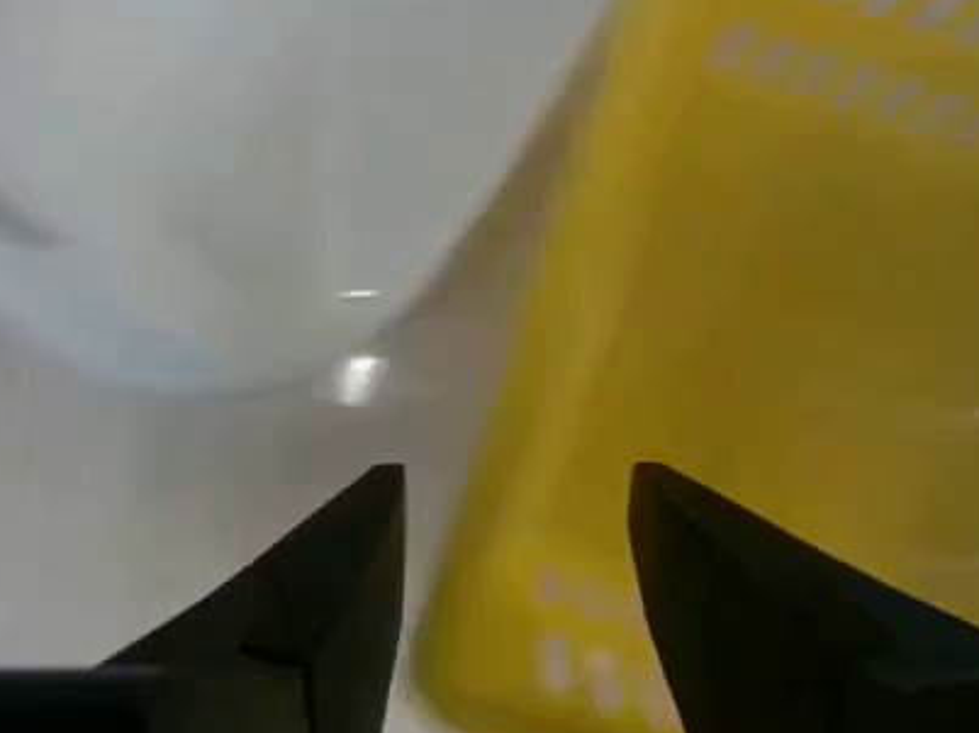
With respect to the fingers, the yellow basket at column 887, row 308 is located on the right.
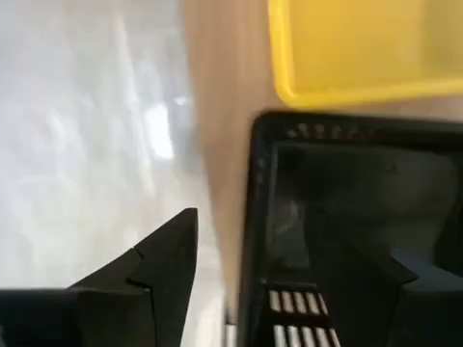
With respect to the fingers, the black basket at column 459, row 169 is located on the right.
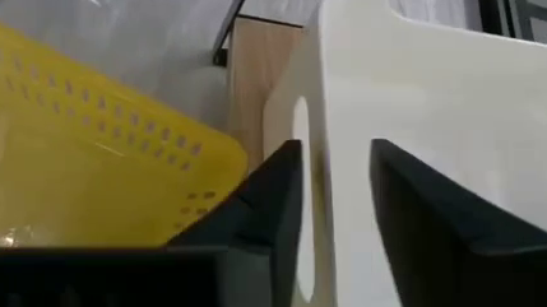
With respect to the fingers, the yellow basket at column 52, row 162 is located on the left.
